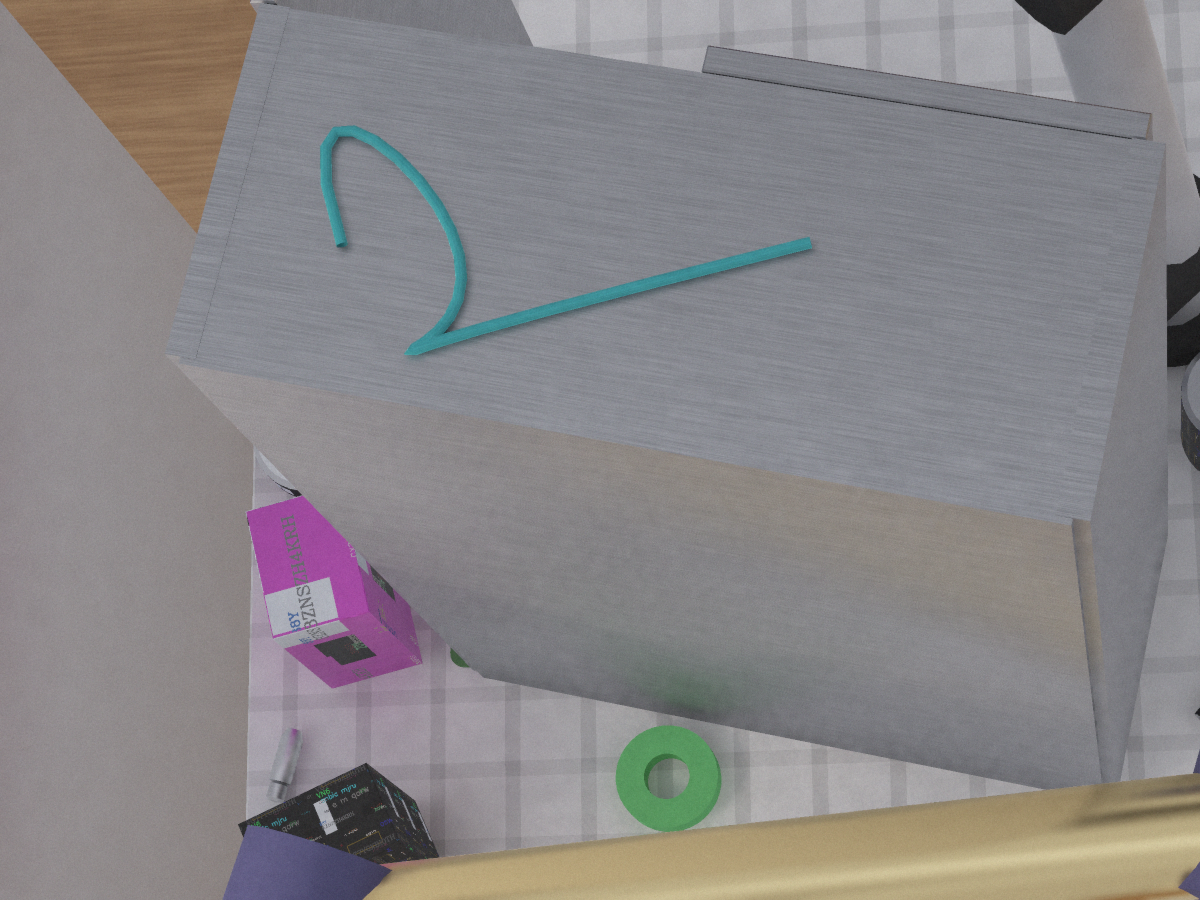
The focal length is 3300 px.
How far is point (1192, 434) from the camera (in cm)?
223.0
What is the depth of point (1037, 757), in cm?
214.7
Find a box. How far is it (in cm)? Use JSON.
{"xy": [328, 597], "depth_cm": 221.1}
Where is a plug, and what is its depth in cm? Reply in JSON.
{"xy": [284, 764], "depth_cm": 234.0}
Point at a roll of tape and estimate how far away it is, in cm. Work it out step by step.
Position in the image: (647, 758)
Edge pixels: (631, 741), (705, 815)
Size in the image = √((705 - 631)² + (815 - 741)²) = 105 px
Actual size ≈ 7.5 cm
Depth = focal length × actual size / size in the image = 3300 × 7.5 / 105 = 235.7 cm
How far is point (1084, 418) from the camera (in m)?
1.546
